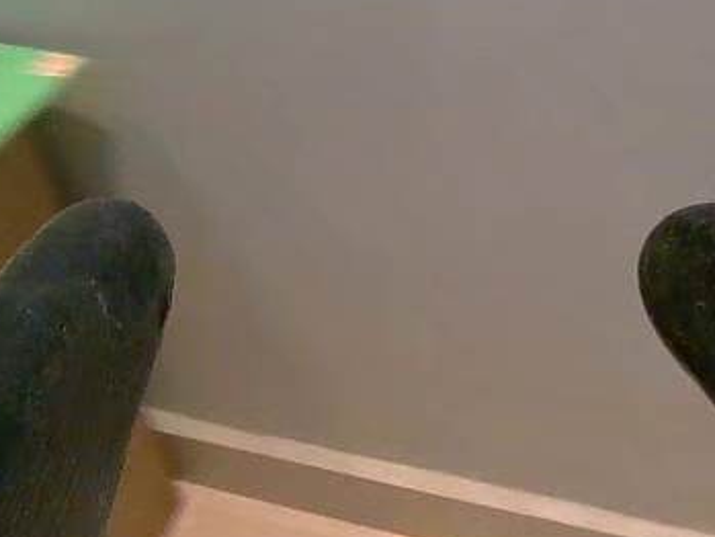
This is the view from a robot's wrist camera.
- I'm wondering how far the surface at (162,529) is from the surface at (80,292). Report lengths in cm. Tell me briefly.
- Taking depth into account, the surface at (80,292) and the surface at (162,529) are 84.0 cm apart.
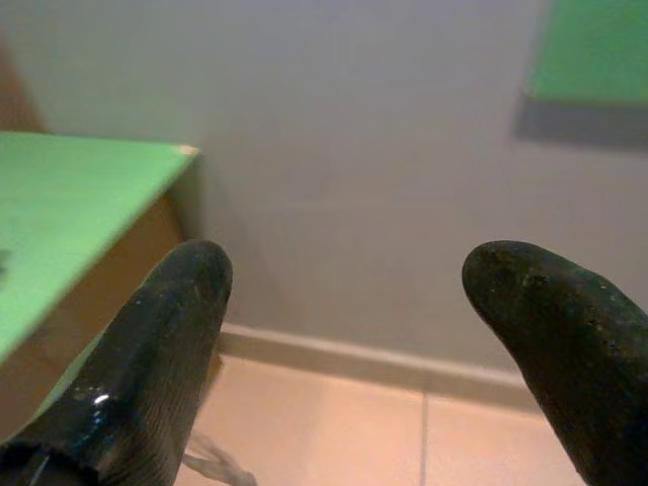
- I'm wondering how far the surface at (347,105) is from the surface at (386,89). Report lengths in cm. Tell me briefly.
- Taking depth into account, the surface at (386,89) and the surface at (347,105) are 5.0 cm apart.
